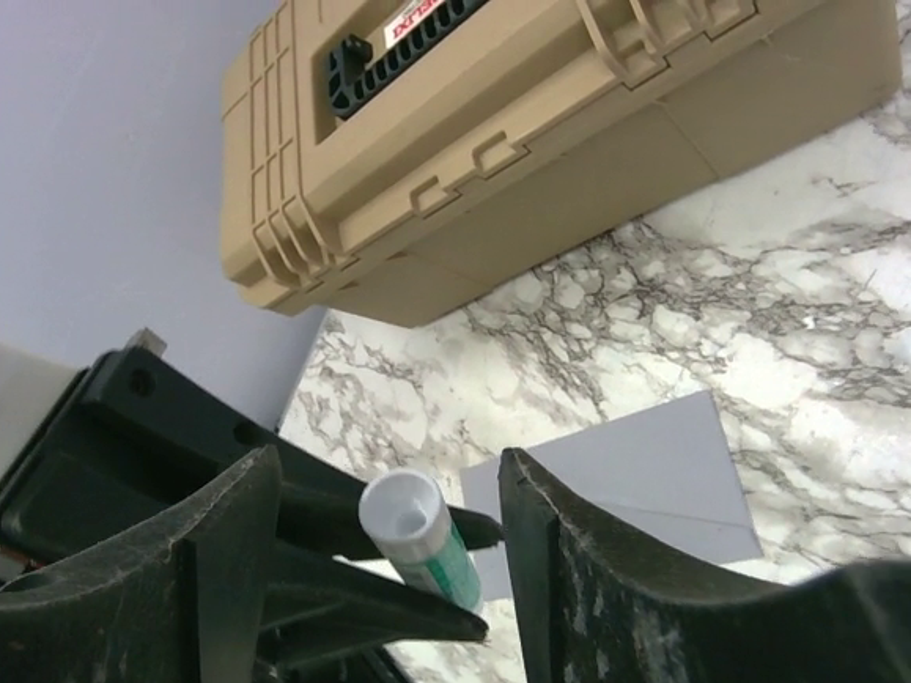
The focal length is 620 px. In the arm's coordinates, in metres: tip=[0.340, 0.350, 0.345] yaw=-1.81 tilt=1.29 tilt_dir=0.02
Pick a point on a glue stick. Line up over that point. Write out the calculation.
Glue stick: at (405, 518)
Going straight down, the gripper lands at: (766, 532)
Offset right in the image ≈ 0.003 m
Offset up in the image ≈ -0.013 m, ignoring height (the point only appears above the landing spot because of the viewpoint)
Image right, in the arm's axes = (cos(yaw), sin(yaw)) = (cos(-1.81), sin(-1.81)) = (-0.237, -0.972)
Image up, in the arm's axes = (-sin(yaw), cos(yaw)) = (0.972, -0.237)
Move = offset right * image right + offset up * image up = 0.003 * (-0.237, -0.972) + (-0.013) * (0.972, -0.237) = (-0.013, 0.000) m
Target = tip + move = (0.340, 0.350) + (-0.013, 0.000) = (0.327, 0.350) m
Distance to move = sqrt((-0.013)^2 + 0.000^2) = 0.013 m
Already lined up (within 0.02 m)? 0.013 < 0.02, so yes
